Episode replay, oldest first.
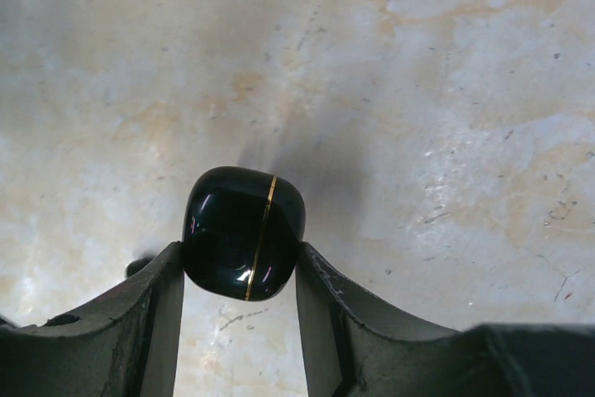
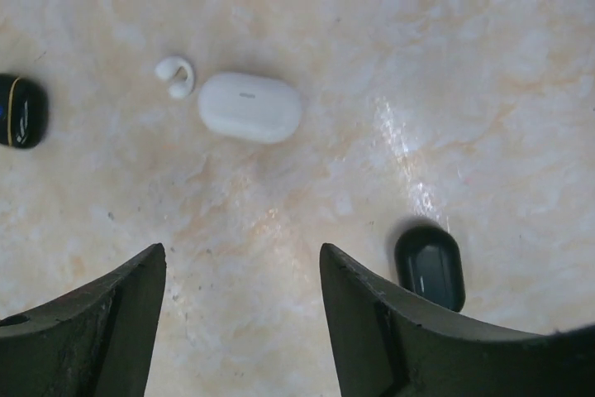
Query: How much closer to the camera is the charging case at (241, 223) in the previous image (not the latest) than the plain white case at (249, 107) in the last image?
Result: 9.7 centimetres
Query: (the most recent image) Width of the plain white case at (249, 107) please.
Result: 3.9 centimetres
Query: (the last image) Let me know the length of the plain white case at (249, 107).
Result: 6.7 centimetres
